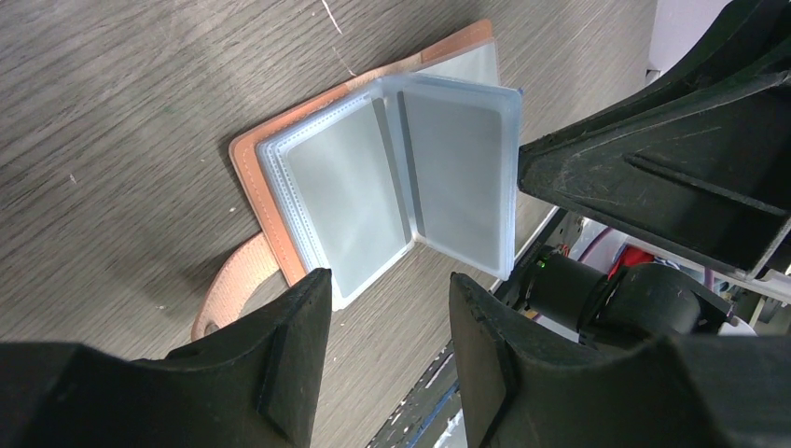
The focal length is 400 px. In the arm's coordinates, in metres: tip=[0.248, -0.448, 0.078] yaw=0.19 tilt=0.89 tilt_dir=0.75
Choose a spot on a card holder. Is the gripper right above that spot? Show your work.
Card holder: at (391, 170)
Where the gripper would land: (316, 236)
Error right in the picture ≈ 0.048 m
Error up in the picture ≈ 0.019 m
Picture right, in the arm's axes = (cos(yaw), sin(yaw)) = (cos(0.19), sin(0.19)) = (0.982, 0.189)
Picture up, in the arm's axes = (-sin(yaw), cos(yaw)) = (-0.189, 0.982)
Move = error right × picture right + error up × picture up = 0.048 × (0.982, 0.189) + 0.019 × (-0.189, 0.982) = (0.044, 0.028) m
Target = tip + move = (0.248, -0.448) + (0.044, 0.028) = (0.292, -0.420) m
Distance to move = √(0.044² + 0.028²) = 0.052 m
Lined up (within 0.02 m)? 0.052 ≥ 0.02, so no
